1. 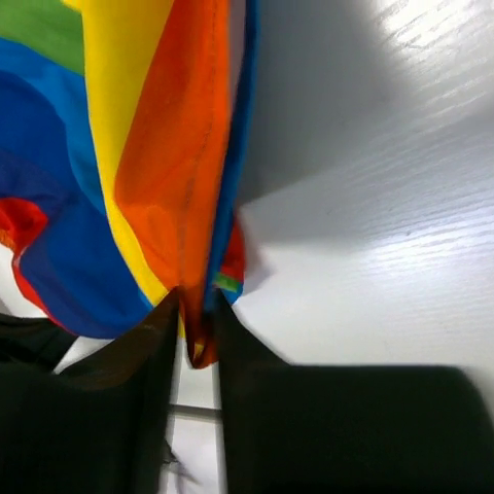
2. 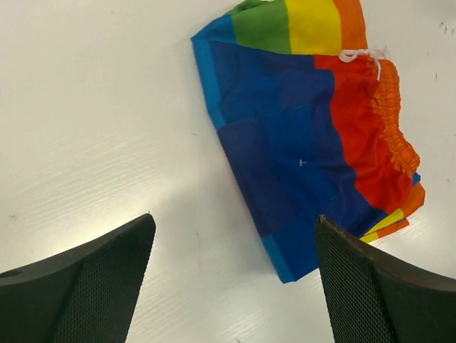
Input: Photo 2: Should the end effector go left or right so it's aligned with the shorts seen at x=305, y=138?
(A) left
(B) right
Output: B
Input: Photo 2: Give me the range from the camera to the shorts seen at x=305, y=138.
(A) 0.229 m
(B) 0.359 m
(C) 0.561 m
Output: B
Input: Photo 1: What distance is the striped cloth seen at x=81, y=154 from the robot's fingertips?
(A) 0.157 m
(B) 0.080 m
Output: A
